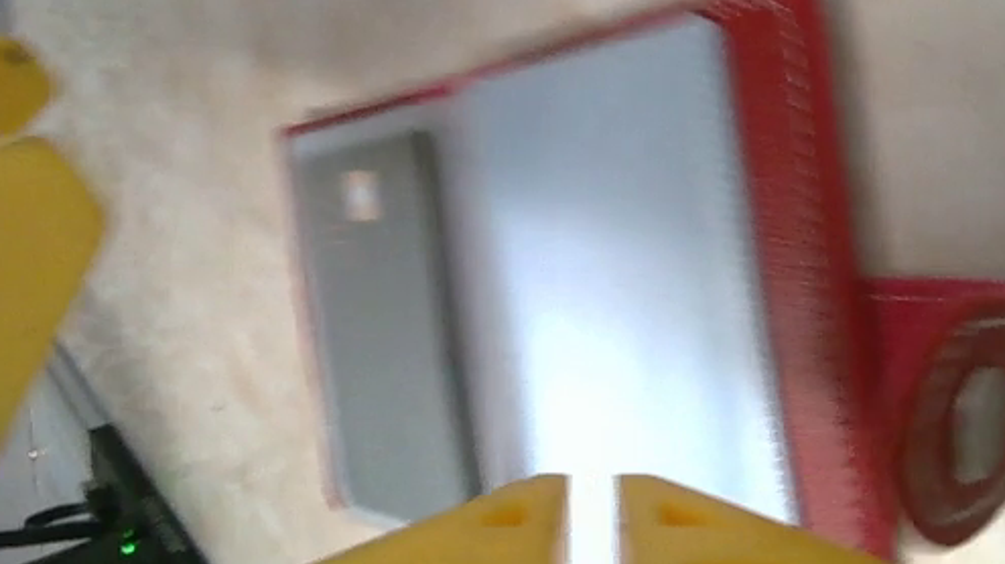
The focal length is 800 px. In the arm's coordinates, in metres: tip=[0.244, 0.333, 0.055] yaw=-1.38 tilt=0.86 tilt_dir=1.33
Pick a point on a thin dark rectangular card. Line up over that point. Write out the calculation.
Thin dark rectangular card: at (376, 305)
Going straight down, the gripper lands at: (752, 436)
Error right in the picture ≈ -0.097 m
Error up in the picture ≈ 0.002 m
Picture right, in the arm's axes = (cos(yaw), sin(yaw)) = (cos(-1.38), sin(-1.38)) = (0.190, -0.982)
Picture up, in the arm's axes = (-sin(yaw), cos(yaw)) = (0.982, 0.190)
Move = error right * picture right + error up * picture up = -0.097 * (0.190, -0.982) + 0.002 * (0.982, 0.190) = (-0.016, 0.096) m
Target = tip + move = (0.244, 0.333) + (-0.016, 0.096) = (0.228, 0.429) m
Distance to move = sqrt((-0.016)^2 + 0.096^2) = 0.097 m
Lined up before moving (within 0.02 m)? 0.097 >= 0.02, so no
